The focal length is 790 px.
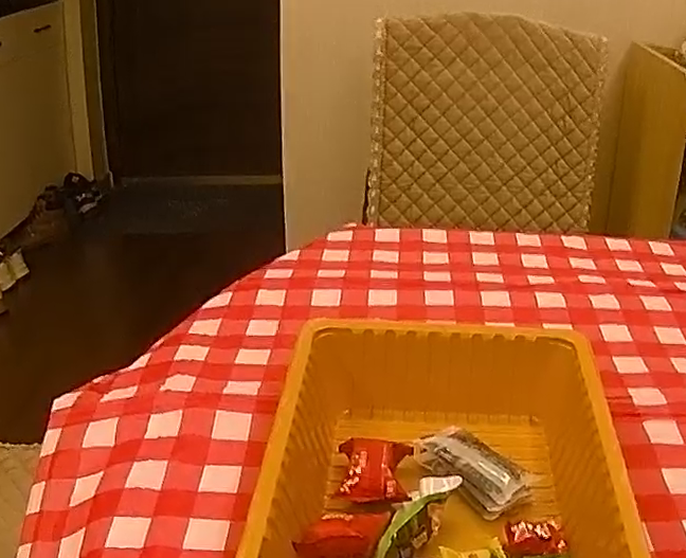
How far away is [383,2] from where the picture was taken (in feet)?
5.23

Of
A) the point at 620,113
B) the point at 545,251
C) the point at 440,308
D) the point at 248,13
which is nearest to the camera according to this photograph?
the point at 440,308

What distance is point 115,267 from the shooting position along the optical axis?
2.74 m

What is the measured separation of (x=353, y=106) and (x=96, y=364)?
3.374ft

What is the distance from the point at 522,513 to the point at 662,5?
4.500ft

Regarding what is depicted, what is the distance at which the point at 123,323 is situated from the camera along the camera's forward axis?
2350mm

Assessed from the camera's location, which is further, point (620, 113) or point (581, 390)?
point (620, 113)

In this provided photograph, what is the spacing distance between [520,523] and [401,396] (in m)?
0.17

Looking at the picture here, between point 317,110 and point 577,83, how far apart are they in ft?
1.87

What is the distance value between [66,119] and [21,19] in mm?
570

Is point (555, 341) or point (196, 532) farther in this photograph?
point (555, 341)

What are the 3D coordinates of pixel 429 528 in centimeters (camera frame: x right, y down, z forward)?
(5.1, 15.1, 46.0)

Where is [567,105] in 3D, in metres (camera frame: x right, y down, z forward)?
(0.410, -0.337, 1.425)

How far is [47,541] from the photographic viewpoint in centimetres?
51.9

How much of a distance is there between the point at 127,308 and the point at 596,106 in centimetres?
159.6

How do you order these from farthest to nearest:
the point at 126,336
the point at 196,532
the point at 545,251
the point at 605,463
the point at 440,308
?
the point at 126,336, the point at 545,251, the point at 440,308, the point at 196,532, the point at 605,463

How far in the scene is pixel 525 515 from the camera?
0.49m

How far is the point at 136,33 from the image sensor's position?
129.20 inches

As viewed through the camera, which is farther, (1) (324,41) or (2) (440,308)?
(1) (324,41)

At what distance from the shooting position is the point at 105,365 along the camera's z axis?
213.8cm

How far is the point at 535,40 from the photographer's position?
1.40 meters

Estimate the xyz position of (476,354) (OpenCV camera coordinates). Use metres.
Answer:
(0.100, 0.055, 0.583)

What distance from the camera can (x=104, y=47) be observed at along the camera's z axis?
3291 mm
